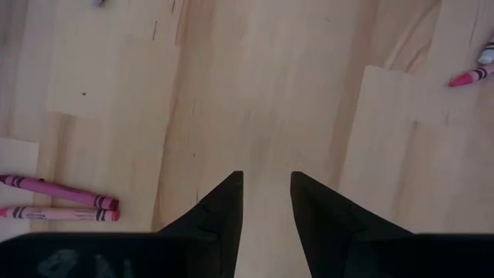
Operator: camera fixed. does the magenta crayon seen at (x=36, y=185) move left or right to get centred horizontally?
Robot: right
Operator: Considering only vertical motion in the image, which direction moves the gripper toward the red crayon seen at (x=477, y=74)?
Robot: up
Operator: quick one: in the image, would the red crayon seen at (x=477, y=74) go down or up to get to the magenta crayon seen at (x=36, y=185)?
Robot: down
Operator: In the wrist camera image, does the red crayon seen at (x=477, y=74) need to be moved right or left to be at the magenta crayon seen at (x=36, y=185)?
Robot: left
